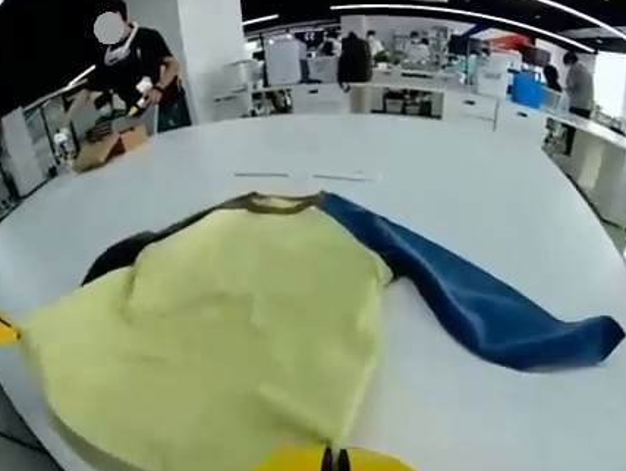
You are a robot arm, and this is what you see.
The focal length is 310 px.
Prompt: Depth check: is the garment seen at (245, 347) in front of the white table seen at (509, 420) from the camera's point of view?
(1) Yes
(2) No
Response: (2) No

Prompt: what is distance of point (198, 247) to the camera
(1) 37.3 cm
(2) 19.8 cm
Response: (1) 37.3 cm

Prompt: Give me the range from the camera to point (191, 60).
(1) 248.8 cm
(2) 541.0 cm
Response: (1) 248.8 cm

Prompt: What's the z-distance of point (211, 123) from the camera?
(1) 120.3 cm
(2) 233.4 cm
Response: (1) 120.3 cm

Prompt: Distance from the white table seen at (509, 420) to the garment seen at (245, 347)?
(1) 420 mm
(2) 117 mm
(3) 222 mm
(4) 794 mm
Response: (3) 222 mm

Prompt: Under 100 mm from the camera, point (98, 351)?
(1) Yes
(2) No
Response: (2) No

